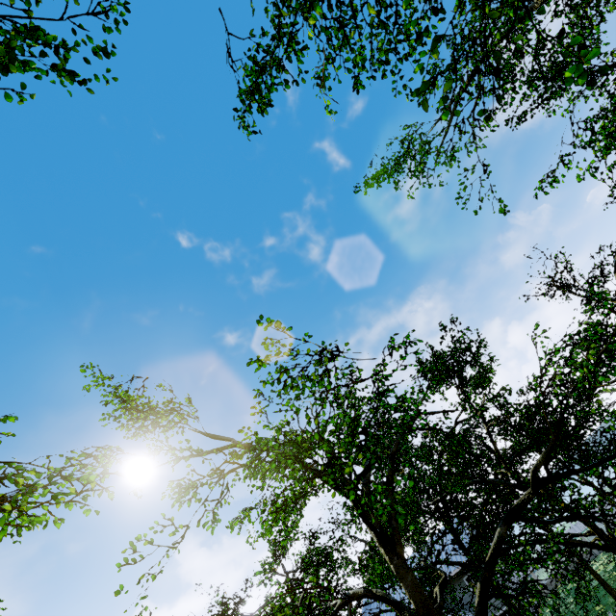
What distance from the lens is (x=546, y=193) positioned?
17219mm

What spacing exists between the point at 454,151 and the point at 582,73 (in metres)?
20.2

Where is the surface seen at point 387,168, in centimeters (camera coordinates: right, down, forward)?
(723, -1266, 2805)

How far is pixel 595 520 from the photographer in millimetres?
5777

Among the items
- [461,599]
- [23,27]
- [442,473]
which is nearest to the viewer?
[23,27]

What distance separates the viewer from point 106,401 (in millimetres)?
8383

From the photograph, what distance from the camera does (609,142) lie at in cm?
1443

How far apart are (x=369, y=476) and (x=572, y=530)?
68.1 m

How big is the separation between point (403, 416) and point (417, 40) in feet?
23.0

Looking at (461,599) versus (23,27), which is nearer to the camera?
(23,27)

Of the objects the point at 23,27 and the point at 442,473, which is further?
the point at 442,473

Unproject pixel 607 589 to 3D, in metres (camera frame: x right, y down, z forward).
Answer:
(19.93, 18.71, 20.47)

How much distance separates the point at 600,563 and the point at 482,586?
38.8 m

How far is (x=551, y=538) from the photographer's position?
26.8ft

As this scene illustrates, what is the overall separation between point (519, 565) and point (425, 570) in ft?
15.7

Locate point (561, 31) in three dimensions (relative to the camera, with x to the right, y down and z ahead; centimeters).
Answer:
(231, -252, 281)

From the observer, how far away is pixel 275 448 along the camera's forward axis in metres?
5.17

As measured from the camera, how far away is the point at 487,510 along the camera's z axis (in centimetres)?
1317

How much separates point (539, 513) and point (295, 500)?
807 cm

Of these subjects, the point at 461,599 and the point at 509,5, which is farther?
the point at 509,5

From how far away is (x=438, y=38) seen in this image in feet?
9.50

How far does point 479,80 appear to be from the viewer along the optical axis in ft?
57.0

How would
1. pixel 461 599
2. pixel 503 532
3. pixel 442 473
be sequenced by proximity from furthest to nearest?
pixel 442 473, pixel 461 599, pixel 503 532
